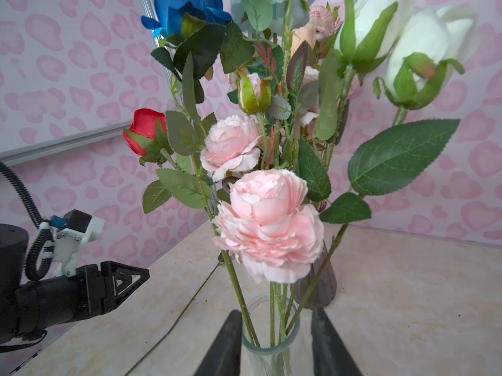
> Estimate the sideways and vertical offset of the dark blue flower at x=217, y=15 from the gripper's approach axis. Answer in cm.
4.6 centimetres left, 13.3 centimetres up
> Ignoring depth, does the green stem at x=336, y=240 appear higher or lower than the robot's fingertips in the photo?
higher
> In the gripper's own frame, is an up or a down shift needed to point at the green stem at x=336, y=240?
down
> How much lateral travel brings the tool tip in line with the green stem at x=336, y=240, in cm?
5.7 centimetres right
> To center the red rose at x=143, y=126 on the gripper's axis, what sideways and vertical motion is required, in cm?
15.9 centimetres left, 3.8 centimetres up
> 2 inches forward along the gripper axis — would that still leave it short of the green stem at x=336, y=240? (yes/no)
yes
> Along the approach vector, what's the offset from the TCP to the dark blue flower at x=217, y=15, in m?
0.169 metres
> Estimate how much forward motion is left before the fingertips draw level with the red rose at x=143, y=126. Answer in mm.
218 millimetres
